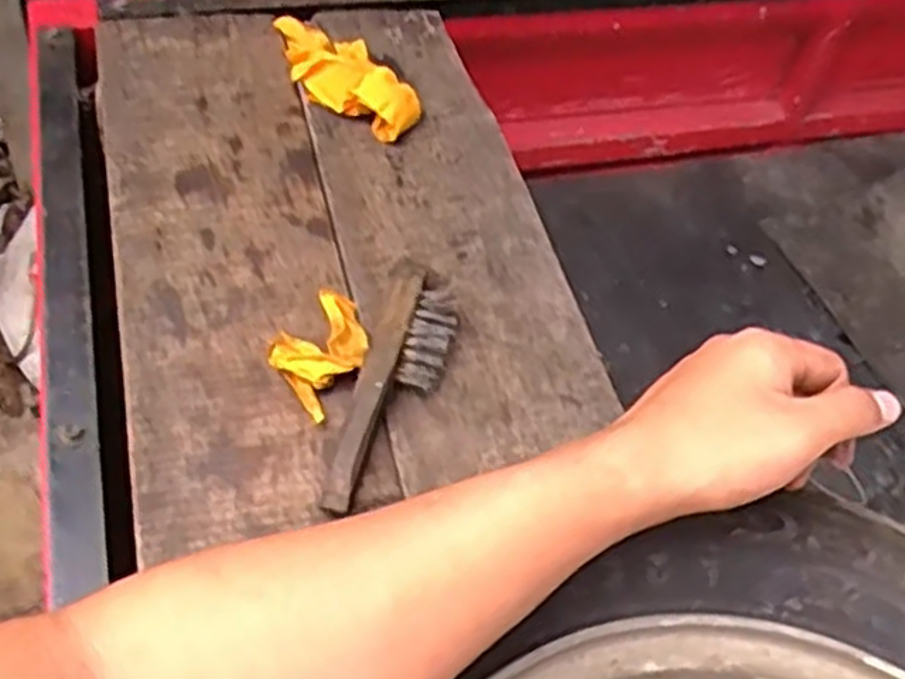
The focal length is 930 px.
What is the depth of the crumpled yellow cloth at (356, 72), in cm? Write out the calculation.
Opposite edges: (277, 18), (404, 135)
Physical size ≈ 15.6 cm
Apparent size = √((404 − 277)² + (135 − 18)²) = 173 px
Depth = focal length × physical size / apparent size = 930 × 15.6 / 173 = 83.9 cm
